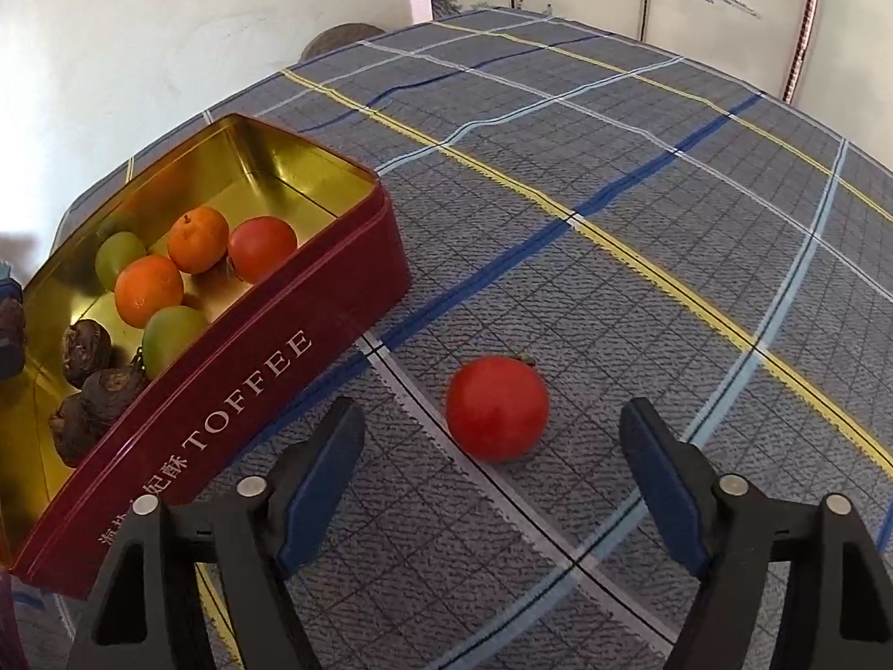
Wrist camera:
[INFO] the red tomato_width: 3 cm
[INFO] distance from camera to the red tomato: 11 cm
